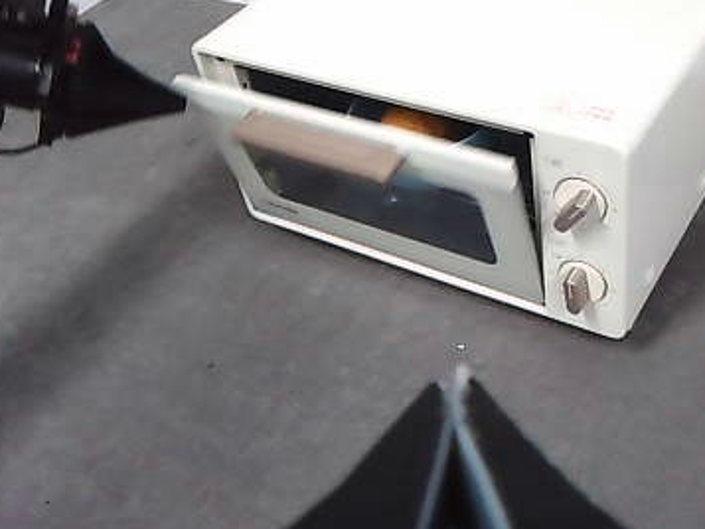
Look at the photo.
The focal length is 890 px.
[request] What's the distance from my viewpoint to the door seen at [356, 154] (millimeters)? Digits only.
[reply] 624
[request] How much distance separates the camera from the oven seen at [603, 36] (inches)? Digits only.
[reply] 24.0
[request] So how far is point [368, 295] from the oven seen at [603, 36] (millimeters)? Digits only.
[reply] 287
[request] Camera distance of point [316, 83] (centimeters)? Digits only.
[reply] 65.0
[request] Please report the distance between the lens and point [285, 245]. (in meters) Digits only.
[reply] 0.818
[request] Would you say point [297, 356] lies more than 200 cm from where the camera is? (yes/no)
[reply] No.
